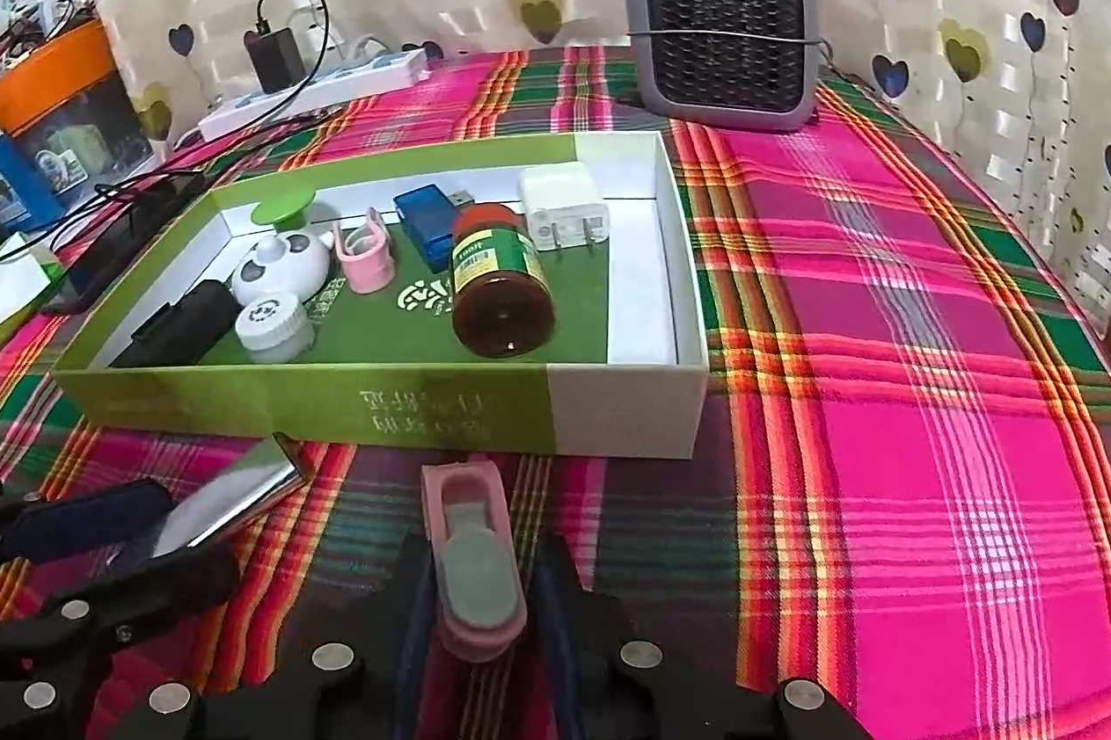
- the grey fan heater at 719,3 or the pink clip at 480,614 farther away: the grey fan heater
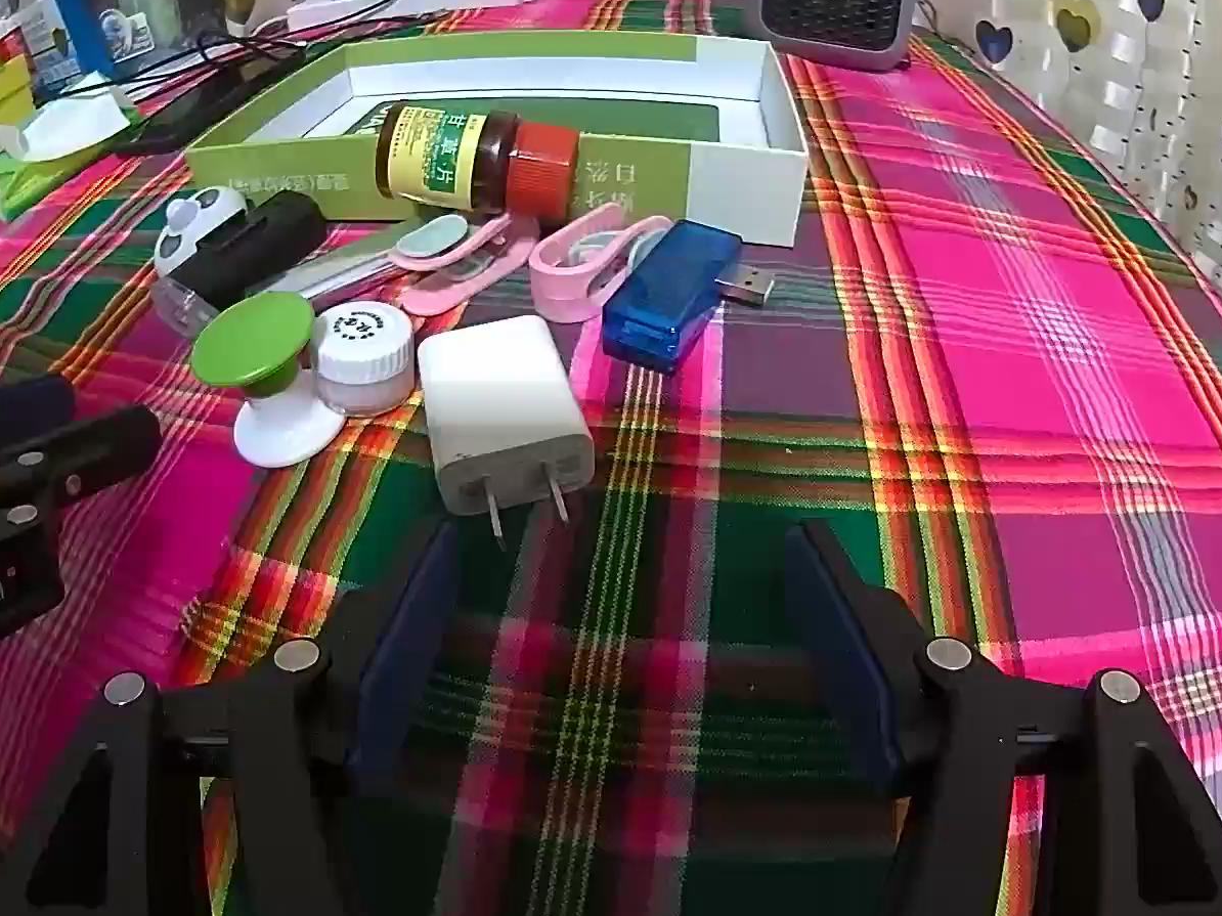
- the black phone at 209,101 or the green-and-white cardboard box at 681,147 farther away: the black phone
